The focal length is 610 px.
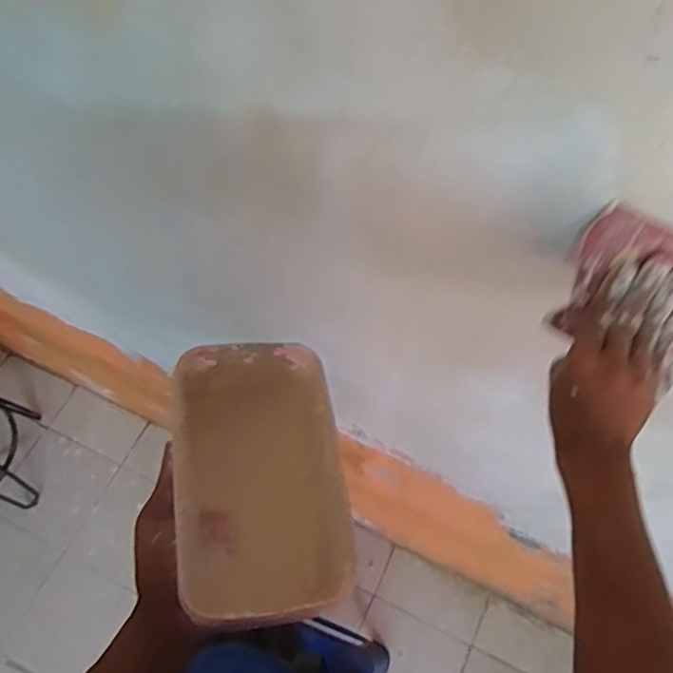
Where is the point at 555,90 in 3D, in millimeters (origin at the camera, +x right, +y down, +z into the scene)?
(133, -150, 371)

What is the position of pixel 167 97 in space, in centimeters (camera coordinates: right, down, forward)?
(-35.4, -50.1, 127.6)

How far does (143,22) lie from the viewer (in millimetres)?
1115

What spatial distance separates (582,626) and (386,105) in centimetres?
38.2

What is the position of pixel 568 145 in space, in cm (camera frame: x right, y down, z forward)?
(15.3, -12.6, 40.1)

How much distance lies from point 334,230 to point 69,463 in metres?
1.67

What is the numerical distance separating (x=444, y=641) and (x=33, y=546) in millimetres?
1243

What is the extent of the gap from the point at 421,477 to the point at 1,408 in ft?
4.27

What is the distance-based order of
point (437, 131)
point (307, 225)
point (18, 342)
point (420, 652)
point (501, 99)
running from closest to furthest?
point (501, 99), point (437, 131), point (307, 225), point (420, 652), point (18, 342)

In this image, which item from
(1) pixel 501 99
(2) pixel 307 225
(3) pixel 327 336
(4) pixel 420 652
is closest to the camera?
(1) pixel 501 99

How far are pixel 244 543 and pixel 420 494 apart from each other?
1.33 metres

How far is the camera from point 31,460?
6.368 feet

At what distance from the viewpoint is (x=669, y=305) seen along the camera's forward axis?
43.8cm

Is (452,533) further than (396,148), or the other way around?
(452,533)

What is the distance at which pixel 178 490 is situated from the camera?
378 millimetres

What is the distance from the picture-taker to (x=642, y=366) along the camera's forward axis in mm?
421

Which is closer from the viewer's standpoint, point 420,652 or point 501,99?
point 501,99

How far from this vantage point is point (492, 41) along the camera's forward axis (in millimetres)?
364

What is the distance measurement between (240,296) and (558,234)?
1.472ft

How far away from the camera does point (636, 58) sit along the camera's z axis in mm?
335

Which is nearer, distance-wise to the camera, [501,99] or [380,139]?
[501,99]

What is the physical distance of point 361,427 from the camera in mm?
1068

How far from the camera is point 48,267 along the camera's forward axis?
59.94 inches
